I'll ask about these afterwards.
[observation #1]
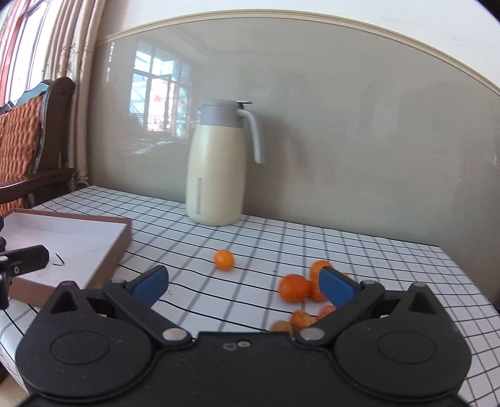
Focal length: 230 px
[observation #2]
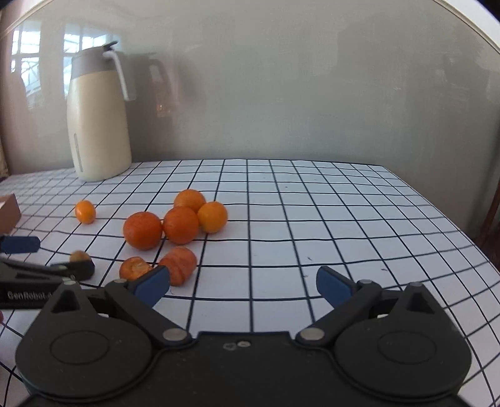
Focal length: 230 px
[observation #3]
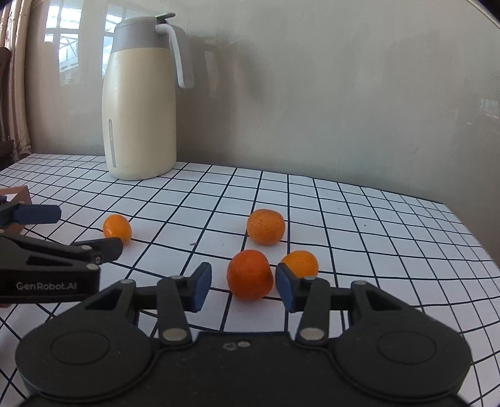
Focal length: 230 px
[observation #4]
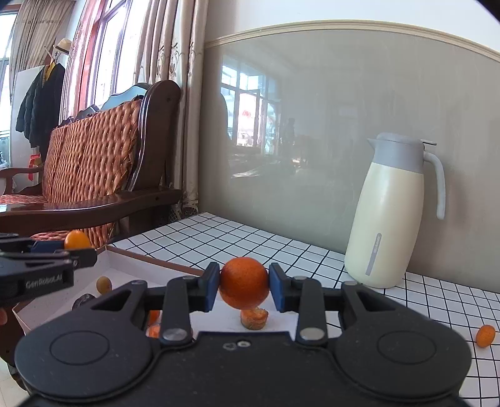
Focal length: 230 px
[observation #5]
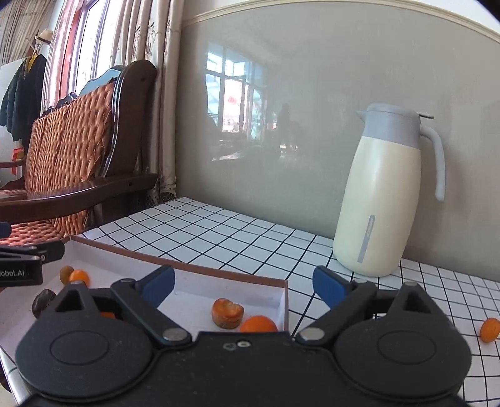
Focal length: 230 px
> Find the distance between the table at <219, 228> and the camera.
0.480 metres
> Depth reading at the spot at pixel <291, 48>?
0.429 metres
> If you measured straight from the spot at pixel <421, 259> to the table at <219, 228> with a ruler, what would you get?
0.450 metres
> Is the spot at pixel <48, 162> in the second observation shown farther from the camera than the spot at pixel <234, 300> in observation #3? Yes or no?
yes
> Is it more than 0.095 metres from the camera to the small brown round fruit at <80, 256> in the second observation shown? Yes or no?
yes
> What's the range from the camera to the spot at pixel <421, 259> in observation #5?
0.395 metres
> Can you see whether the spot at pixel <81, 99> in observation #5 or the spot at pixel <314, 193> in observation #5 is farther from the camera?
the spot at pixel <81, 99> in observation #5
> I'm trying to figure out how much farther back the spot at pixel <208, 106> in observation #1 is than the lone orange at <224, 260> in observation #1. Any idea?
0.096 metres
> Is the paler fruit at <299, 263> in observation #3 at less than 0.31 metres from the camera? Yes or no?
yes
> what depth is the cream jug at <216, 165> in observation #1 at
0.470 metres
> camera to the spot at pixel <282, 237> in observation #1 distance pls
0.499 metres
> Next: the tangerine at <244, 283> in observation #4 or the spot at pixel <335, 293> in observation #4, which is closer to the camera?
the spot at pixel <335, 293> in observation #4
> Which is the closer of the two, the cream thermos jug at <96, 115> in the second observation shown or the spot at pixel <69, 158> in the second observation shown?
the cream thermos jug at <96, 115> in the second observation shown
